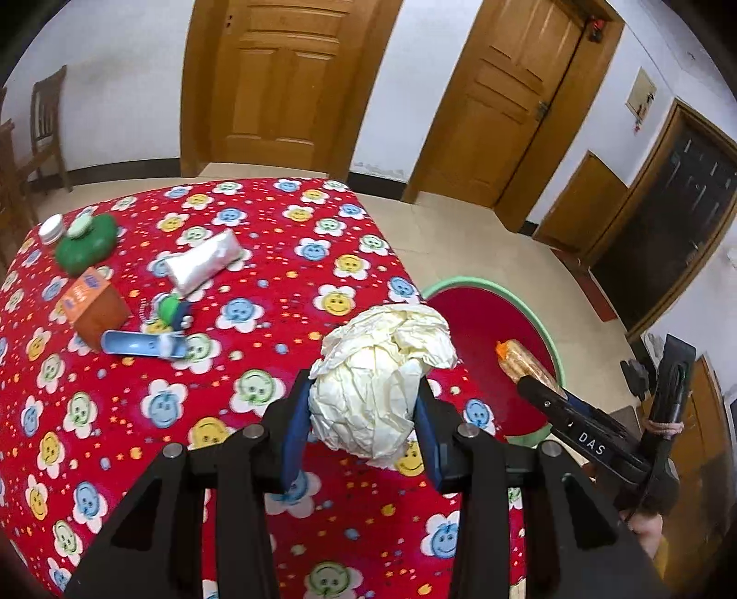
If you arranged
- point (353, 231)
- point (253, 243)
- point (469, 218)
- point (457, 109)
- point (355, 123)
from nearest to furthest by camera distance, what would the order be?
1. point (253, 243)
2. point (353, 231)
3. point (355, 123)
4. point (457, 109)
5. point (469, 218)

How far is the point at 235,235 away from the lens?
281 millimetres

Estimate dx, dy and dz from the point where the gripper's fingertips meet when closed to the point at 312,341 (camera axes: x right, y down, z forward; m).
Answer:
(-0.042, -0.005, 0.093)

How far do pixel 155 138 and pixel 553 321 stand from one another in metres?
2.452

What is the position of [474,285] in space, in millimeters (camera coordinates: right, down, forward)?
(156, -27, 387)

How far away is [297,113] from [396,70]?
608 mm

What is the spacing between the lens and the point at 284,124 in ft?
4.395

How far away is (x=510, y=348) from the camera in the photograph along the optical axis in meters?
0.216

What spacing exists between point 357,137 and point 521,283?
47.85 inches

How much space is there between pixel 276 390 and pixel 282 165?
168.7cm

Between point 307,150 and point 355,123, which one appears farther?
point 307,150

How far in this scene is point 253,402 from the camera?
179 mm

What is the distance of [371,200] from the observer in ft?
5.072

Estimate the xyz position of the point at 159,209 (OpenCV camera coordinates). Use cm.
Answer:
(-26.1, -12.0, 27.5)

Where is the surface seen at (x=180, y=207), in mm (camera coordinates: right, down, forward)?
(-233, -122, 286)

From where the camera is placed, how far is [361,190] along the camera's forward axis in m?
1.545

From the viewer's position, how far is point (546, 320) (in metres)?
1.314

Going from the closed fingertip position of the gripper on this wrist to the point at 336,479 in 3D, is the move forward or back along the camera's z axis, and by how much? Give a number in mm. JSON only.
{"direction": "forward", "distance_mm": 29}

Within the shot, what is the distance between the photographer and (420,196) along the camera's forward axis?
1756 millimetres

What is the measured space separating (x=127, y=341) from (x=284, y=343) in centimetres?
13.2

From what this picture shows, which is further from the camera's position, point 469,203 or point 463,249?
point 469,203

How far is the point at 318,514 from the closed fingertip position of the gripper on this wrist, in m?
0.102

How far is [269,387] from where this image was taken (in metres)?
0.190

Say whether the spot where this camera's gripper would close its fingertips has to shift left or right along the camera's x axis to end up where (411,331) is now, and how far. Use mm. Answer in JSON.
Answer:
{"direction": "right", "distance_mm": 18}

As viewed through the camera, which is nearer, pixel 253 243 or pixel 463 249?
pixel 253 243

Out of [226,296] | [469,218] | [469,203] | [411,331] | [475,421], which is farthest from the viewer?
[469,203]

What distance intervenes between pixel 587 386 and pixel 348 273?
57.86 inches
